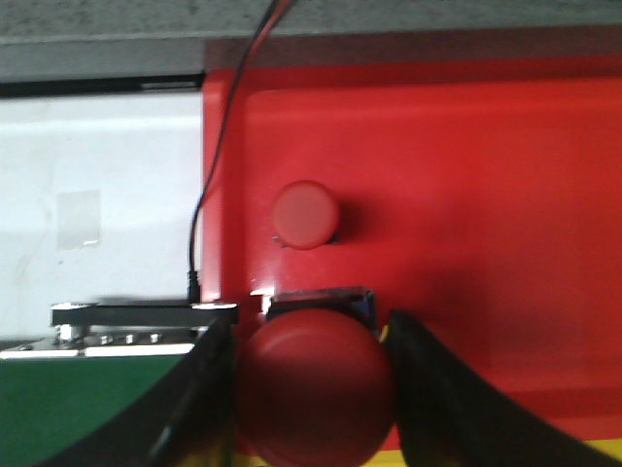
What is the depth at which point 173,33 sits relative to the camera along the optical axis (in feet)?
0.833

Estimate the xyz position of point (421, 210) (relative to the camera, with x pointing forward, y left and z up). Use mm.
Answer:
(332, -79, 8)

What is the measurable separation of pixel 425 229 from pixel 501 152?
0.251ft

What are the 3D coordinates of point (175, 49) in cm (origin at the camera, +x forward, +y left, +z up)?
(27.0, 7.4, 9.7)

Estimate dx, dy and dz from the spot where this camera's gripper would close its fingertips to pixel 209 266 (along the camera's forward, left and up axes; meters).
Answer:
(0.187, 0.065, 0.004)

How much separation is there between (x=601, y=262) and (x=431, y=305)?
0.117 meters

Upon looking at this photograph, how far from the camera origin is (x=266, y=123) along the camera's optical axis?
1.130ft

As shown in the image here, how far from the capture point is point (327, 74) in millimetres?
321

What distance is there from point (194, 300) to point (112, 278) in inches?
2.57

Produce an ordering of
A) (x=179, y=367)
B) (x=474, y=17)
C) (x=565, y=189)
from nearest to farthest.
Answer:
(x=179, y=367) → (x=474, y=17) → (x=565, y=189)

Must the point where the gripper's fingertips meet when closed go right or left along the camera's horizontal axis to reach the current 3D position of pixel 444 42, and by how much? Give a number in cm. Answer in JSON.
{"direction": "right", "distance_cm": 7.2}

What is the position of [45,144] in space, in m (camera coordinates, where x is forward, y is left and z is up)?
(0.348, 0.189, 0.056)

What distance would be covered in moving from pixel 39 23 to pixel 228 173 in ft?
0.432

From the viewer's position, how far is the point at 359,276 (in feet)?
1.075

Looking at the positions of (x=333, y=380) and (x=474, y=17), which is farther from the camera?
(x=474, y=17)

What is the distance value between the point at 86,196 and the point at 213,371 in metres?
0.293

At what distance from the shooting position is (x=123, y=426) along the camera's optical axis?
2.80 inches

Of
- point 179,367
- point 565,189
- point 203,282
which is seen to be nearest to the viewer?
point 179,367

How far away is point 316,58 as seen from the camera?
283mm

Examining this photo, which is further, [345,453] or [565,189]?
[565,189]

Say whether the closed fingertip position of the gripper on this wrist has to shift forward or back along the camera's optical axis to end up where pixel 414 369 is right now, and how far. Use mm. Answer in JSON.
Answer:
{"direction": "back", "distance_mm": 25}

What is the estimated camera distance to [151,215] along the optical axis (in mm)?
339

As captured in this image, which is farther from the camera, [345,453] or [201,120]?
[201,120]

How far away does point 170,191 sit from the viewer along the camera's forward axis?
1.121ft

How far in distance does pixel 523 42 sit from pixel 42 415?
13.02 inches

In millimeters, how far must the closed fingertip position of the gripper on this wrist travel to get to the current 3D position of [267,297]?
213

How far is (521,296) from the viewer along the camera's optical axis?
0.323m
